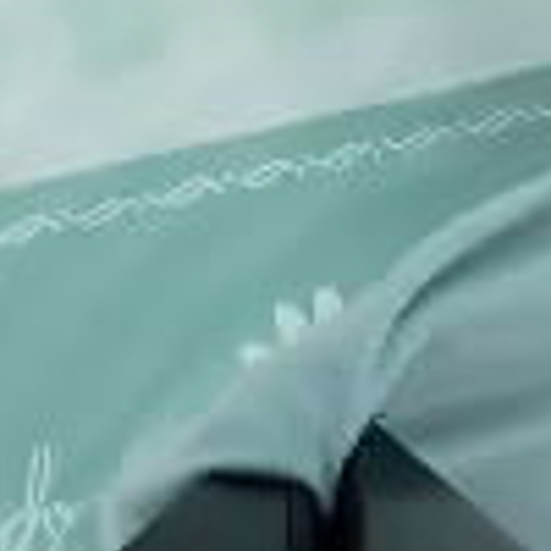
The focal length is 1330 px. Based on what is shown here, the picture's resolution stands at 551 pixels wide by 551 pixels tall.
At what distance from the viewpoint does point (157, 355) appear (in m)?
0.536

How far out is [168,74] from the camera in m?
0.558

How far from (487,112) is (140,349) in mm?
177

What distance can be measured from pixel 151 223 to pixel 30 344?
0.225 feet

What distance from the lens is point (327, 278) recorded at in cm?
54.7

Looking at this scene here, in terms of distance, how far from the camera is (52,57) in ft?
1.817

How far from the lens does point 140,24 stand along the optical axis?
21.98 inches

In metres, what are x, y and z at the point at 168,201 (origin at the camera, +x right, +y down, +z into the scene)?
(-0.044, -0.031, 0.546)

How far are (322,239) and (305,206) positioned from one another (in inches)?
0.61

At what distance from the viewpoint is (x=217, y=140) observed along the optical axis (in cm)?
55.1

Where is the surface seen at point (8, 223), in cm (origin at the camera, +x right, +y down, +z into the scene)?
(-10.8, -2.1, 54.1)

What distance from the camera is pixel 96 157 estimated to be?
551 mm

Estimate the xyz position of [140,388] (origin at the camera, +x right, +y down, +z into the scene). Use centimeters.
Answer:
(-5.4, 4.5, 53.5)

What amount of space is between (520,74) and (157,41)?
0.156 metres

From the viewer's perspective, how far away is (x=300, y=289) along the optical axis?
546 mm

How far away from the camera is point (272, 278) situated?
21.46 inches

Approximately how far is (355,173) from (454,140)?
0.045m

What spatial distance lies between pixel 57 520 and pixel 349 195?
0.176m
